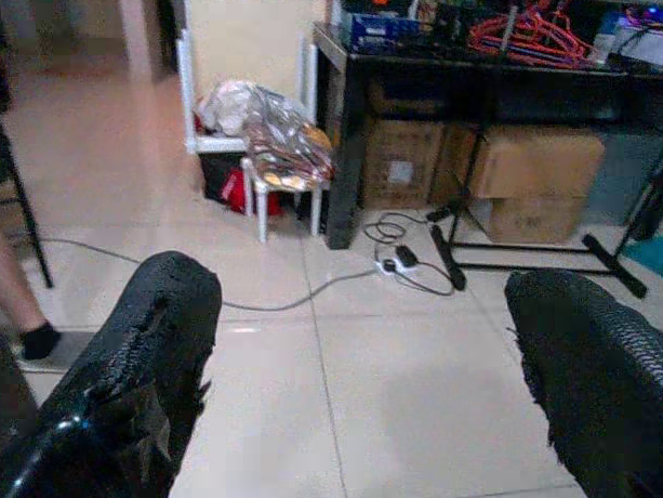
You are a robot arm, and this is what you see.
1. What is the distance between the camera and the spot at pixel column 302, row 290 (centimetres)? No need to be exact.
About 137 cm.
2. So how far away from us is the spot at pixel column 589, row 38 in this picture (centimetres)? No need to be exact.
About 126 cm.
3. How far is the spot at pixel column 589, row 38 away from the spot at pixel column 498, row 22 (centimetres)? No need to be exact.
About 28 cm.
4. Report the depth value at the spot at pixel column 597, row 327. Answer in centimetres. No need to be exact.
About 7 cm.
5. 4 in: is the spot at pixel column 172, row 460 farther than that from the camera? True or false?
False.
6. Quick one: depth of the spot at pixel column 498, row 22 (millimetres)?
About 1220 mm.
